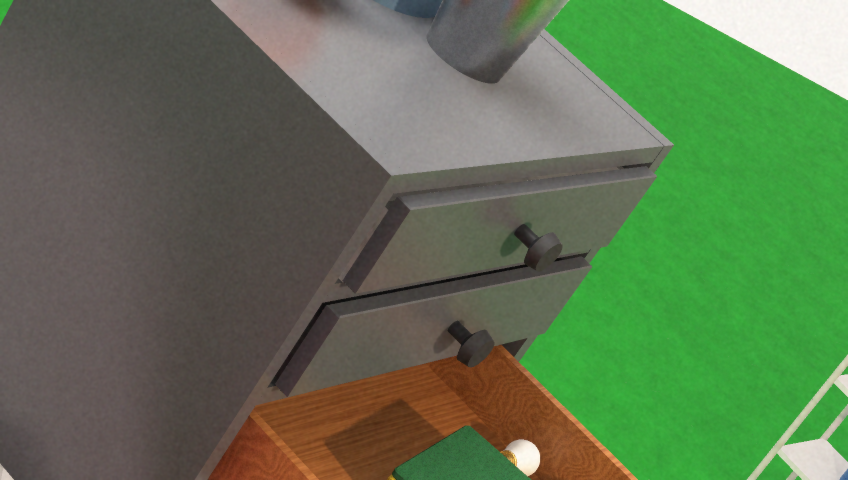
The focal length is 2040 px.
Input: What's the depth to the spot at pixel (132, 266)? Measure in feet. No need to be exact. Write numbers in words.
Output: Four feet.
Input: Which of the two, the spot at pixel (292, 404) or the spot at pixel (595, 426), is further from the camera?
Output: The spot at pixel (595, 426).
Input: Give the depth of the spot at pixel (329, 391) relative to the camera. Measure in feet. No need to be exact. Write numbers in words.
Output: Five feet.
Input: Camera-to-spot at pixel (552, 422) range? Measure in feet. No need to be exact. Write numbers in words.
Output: Five feet.
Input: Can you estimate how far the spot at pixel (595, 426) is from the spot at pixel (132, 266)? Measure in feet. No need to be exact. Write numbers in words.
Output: Nine feet.
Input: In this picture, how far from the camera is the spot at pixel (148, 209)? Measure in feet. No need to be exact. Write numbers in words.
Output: Four feet.
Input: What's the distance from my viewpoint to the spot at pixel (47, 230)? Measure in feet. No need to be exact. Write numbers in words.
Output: Four feet.
